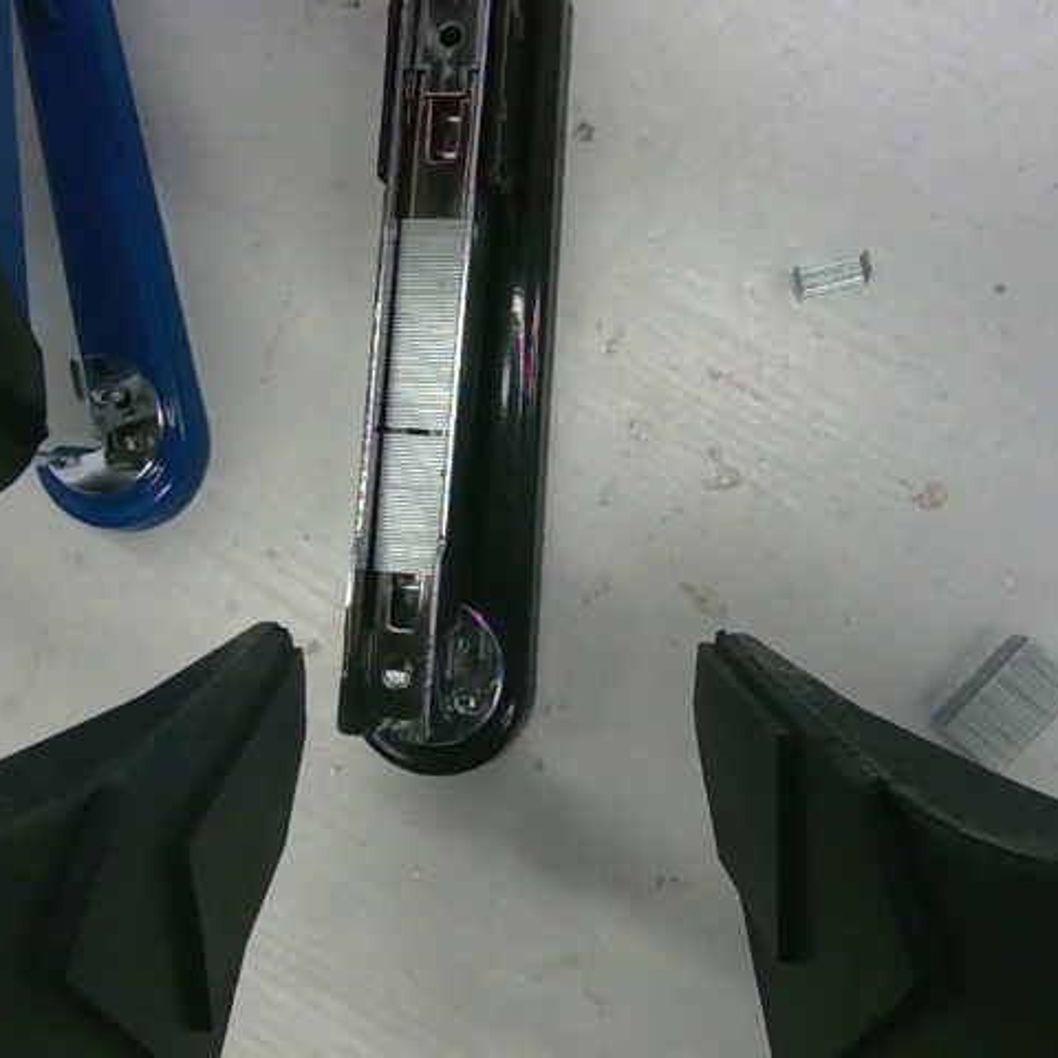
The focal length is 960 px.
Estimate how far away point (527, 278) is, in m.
0.17
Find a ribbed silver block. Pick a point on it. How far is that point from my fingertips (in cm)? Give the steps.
Where the fingertips would meet: pixel (498, 645), depth ≈ 14.9 cm
Ribbed silver block: pixel (1021, 688), depth ≈ 16.5 cm
Forward = object depth − fingertip depth = 16.5 − 14.9 = 1.6 cm
Right of the fingertips ≈ 9.0 cm
Down from the fingertips ≈ 1.0 cm
Straight-line distance = √(forward² + right² + down²) = √(1.6² + 9.0² + 1.0²) = 9.2 cm
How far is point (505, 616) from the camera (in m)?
0.18
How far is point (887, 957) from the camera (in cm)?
7.5
